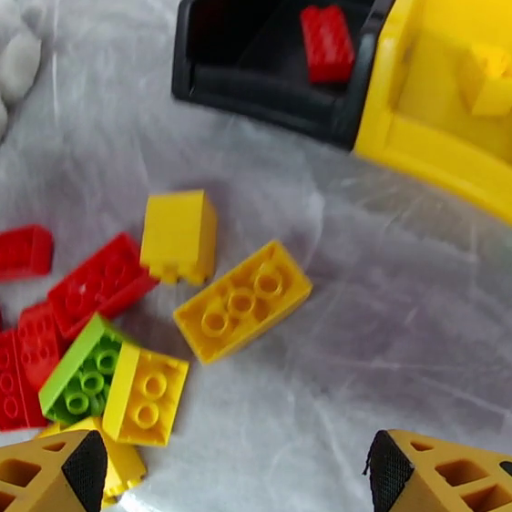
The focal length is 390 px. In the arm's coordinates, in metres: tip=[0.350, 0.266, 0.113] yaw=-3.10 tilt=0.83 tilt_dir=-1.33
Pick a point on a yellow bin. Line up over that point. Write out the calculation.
Yellow bin: at (451, 162)
Spot straight below the gripper: (281, 422)
Error right in the image ≈ 0.097 m
Error up in the image ≈ 0.118 m
Image right, in the arm's axes = (cos(yaw), sin(yaw)) = (cos(-3.10), sin(-3.10)) = (-0.999, -0.042)
Image up, in the arm's axes = (-sin(yaw), cos(yaw)) = (0.042, -0.999)
Move = error right * image right + error up * image up = 0.097 * (-0.999, -0.042) + 0.118 * (0.042, -0.999) = (-0.092, -0.122) m
Target = tip + move = (0.350, 0.266) + (-0.092, -0.122) = (0.258, 0.144) m
Length of the move = sqrt((-0.092)^2 + (-0.122)^2) = 0.153 m
Lined up before the move (within 0.02 m)? 0.153 >= 0.02, so no
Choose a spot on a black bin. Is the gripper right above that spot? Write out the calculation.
Black bin: at (260, 88)
Spot straight below the gripper: (281, 422)
Error right in the image ≈ 0.000 m
Error up in the image ≈ 0.175 m
Image right, in the arm's axes = (cos(yaw), sin(yaw)) = (cos(-3.10), sin(-3.10)) = (-0.999, -0.042)
Image up, in the arm's axes = (-sin(yaw), cos(yaw)) = (0.042, -0.999)
Move = error right * image right + error up * image up = 0.000 * (-0.999, -0.042) + 0.175 * (0.042, -0.999) = (0.007, -0.175) m
Target = tip + move = (0.350, 0.266) + (0.007, -0.175) = (0.357, 0.091) m
Length of the move = sqrt(0.007^2 + (-0.175)^2) = 0.175 m
Lined up (within 0.02 m)? 0.175 >= 0.02, so no
